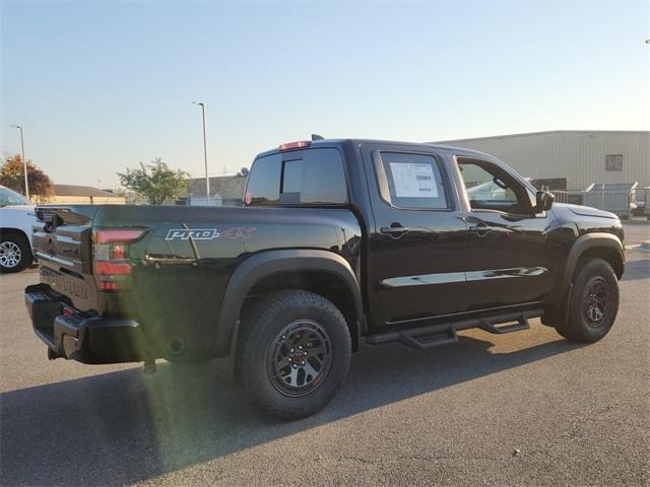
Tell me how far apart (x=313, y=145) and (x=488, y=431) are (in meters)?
2.59

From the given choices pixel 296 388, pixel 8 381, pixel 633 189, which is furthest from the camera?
pixel 633 189

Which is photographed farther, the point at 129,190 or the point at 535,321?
the point at 129,190

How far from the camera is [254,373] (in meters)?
3.36

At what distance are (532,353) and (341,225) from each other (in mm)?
2608

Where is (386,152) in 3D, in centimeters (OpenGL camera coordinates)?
(51, 75, -422)

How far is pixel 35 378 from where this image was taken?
4.39 metres

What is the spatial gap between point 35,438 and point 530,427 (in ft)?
10.6

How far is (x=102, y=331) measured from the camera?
296cm

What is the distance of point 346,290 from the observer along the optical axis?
12.5 feet

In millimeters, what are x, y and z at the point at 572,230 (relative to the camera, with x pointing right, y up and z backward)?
(2469, 127, -5129)

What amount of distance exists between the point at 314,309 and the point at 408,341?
0.97m

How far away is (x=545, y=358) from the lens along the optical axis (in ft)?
16.0

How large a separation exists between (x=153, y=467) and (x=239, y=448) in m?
0.50

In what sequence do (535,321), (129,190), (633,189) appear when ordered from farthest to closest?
(129,190) > (633,189) > (535,321)

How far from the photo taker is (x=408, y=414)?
3643mm

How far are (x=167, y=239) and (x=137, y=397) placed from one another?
64.2 inches

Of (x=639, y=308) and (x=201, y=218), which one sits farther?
(x=639, y=308)

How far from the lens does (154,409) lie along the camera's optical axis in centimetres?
377

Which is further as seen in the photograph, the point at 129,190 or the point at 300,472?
the point at 129,190

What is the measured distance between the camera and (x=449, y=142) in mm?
46719

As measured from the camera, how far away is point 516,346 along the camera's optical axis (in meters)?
5.31

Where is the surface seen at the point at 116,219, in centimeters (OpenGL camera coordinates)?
(-121, 14, -299)
